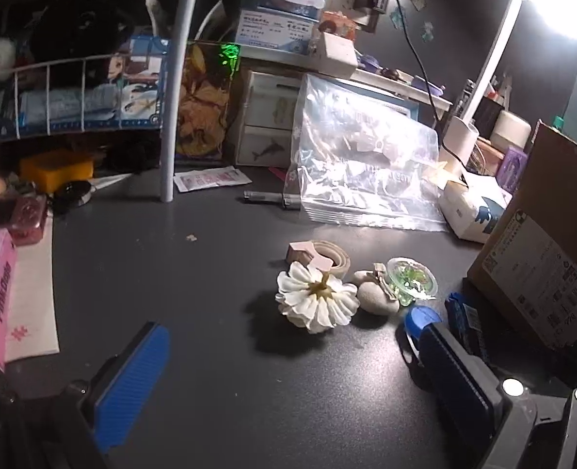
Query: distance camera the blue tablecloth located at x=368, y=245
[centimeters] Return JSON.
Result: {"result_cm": null}
Query: Locate the tabletop and estimate the distance from the camera (centimeters). Return JSON.
Result: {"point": [209, 395], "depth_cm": 13.8}
Query: Of pixel x=447, y=177 and pixel x=96, y=187, which sits deeper in the scene? Return JSON.
Result: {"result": "pixel x=447, y=177"}
